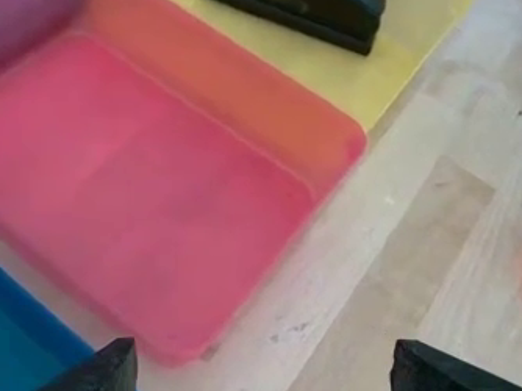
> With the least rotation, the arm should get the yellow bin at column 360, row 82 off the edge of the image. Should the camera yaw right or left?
left
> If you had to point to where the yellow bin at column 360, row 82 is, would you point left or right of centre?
right
